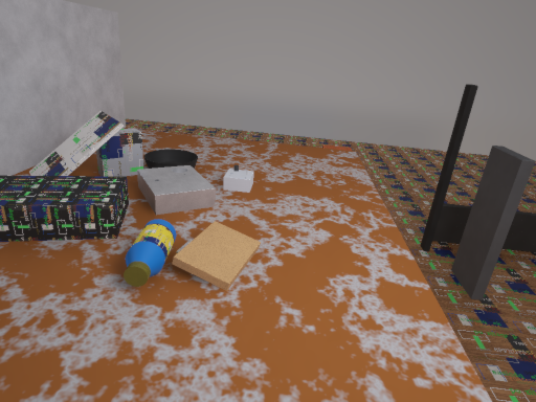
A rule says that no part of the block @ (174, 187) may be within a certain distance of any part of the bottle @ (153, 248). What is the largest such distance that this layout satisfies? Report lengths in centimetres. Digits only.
11.6
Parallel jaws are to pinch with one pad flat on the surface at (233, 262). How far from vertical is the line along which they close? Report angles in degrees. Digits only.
13
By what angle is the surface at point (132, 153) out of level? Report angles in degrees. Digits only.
90
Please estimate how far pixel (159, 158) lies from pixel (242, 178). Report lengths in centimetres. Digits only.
28.0
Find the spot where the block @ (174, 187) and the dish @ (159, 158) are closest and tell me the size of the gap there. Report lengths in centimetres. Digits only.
3.4
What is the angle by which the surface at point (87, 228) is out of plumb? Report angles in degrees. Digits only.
0
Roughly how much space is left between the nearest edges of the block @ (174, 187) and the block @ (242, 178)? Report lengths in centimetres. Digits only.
5.2
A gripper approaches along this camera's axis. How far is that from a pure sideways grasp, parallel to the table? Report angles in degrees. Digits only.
23
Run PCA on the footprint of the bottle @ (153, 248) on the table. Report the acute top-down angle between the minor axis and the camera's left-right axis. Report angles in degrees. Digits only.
3
